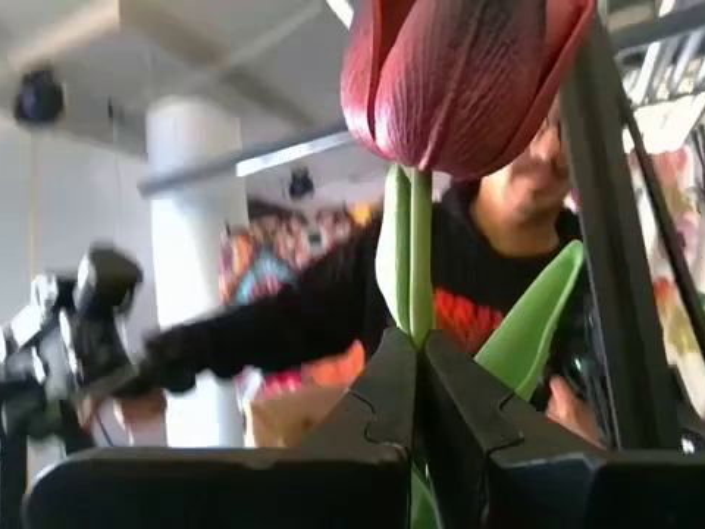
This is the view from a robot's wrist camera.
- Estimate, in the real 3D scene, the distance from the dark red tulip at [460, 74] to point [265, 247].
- That's roughly 1.80 m.
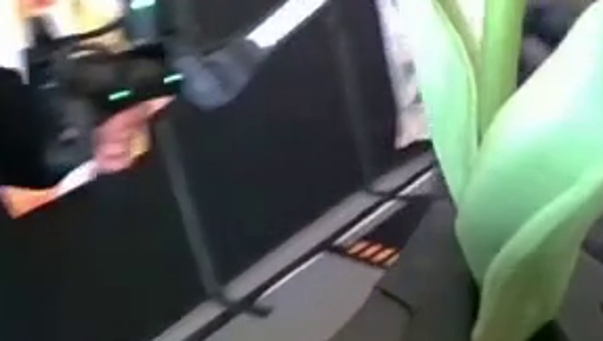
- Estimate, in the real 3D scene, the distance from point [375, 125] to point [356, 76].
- That's roughly 0.27 m.
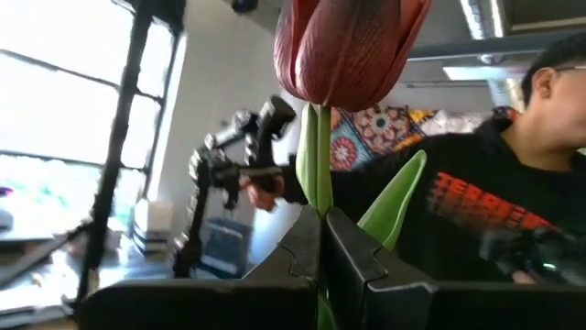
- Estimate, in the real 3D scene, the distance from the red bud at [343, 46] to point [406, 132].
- That's roughly 1.65 m.
